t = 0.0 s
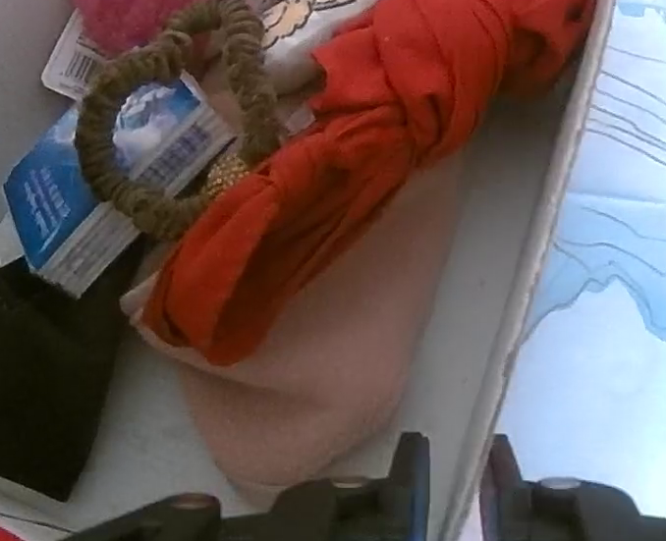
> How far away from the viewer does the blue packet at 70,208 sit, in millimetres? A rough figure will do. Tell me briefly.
216 millimetres, roughly.
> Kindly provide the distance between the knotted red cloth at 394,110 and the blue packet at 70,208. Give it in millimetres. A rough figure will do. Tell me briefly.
About 103 millimetres.
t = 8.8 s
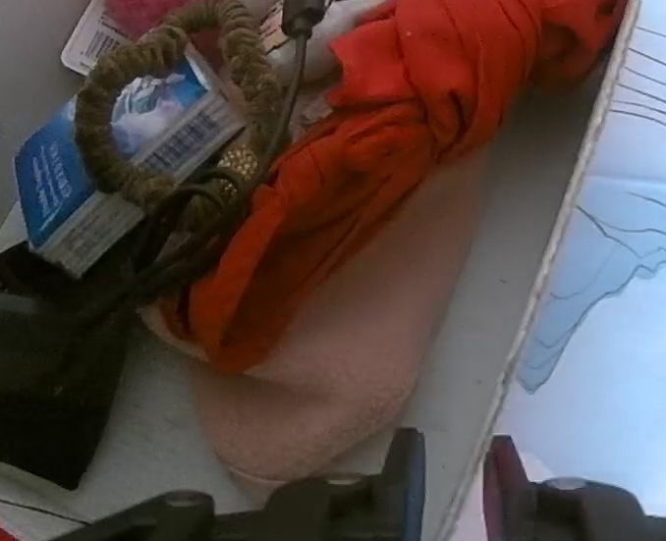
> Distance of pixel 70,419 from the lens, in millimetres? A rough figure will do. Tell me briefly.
That's 219 millimetres.
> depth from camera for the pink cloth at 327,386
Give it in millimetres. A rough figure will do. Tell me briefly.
I'd estimate 208 millimetres.
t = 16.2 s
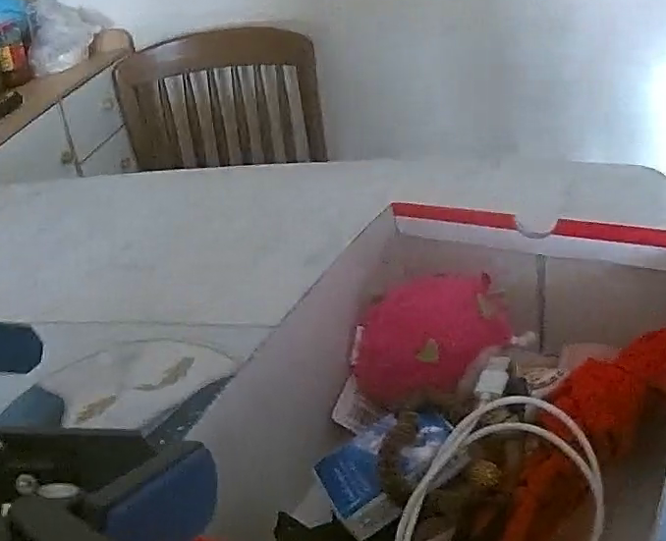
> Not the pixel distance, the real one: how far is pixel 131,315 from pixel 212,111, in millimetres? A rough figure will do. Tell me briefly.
It's about 939 millimetres.
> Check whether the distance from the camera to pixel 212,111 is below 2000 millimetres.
Yes.
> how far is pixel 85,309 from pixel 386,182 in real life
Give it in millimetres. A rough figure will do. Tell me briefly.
Around 310 millimetres, point to point.
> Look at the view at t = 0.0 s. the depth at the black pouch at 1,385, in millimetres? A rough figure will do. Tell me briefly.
I'd say 196 millimetres.
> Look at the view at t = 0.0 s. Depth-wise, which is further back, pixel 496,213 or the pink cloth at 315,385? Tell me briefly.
My answer is pixel 496,213.
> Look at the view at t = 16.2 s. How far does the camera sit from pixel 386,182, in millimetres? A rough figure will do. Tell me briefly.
I'd estimate 712 millimetres.
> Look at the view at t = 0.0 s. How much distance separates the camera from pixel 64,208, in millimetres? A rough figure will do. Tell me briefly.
The camera is 217 millimetres from pixel 64,208.
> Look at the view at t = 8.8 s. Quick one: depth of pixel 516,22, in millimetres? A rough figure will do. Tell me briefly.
197 millimetres, roughly.
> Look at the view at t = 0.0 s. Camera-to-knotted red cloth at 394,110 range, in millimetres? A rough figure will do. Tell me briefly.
I'd estimate 196 millimetres.
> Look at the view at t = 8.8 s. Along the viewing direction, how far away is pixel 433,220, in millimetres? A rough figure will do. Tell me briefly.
Roughly 224 millimetres.
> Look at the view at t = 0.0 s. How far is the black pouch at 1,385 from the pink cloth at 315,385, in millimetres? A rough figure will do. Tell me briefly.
Best guess: 93 millimetres.
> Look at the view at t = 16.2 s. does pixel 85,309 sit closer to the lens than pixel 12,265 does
Yes.
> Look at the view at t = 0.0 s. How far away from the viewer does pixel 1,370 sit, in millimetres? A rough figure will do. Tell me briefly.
Somewhere near 195 millimetres.
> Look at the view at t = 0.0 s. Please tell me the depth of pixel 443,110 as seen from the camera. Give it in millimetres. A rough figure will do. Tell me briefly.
199 millimetres.
